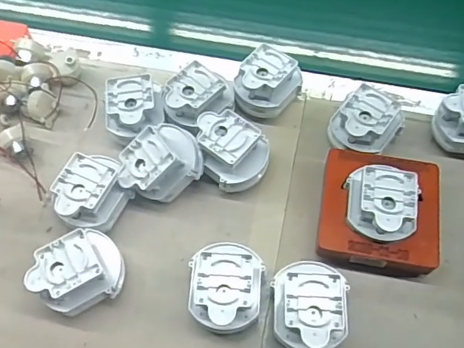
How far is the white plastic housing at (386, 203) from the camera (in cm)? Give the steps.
Edges: (343, 188), (420, 188)
Real size ≈ 6.5 cm
Apparent size = 420 - 343 = 77 px
Focal length ≈ 480 px
Depth = focal length · real size / apparent size = 480 · 6.5 / 77 = 40.5 cm
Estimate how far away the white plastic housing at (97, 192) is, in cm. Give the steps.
Edges: (115, 159), (68, 225)
Real size ≈ 7.3 cm
Apparent size = √((115 - 68)² + (225 - 159)²) = 81 px
Depth = focal length · real size / apparent size = 480 · 7.3 / 81 = 43.3 cm
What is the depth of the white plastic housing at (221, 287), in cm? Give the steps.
Edges: (226, 242), (226, 334)
Real size ≈ 7.5 cm
Apparent size = 334 - 242 = 92 px
Depth = focal length · real size / apparent size = 480 · 7.5 / 92 = 39.1 cm
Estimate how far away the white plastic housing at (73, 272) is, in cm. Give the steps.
Edges: (26, 290), (116, 245)
Real size ≈ 8.4 cm
Apparent size = √((116 - 26)² + (290 - 245)²) = 101 px
Depth = focal length · real size / apparent size = 480 · 8.4 / 101 = 39.9 cm
